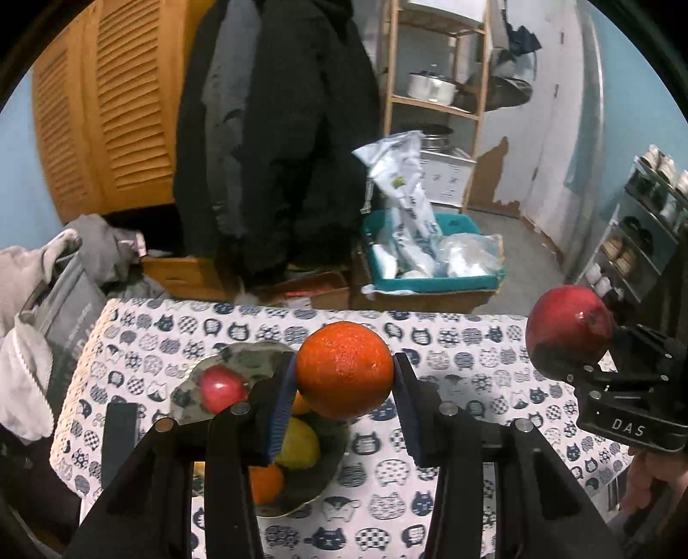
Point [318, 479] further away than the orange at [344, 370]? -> Yes
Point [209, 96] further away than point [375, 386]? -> Yes
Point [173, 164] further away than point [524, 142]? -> No
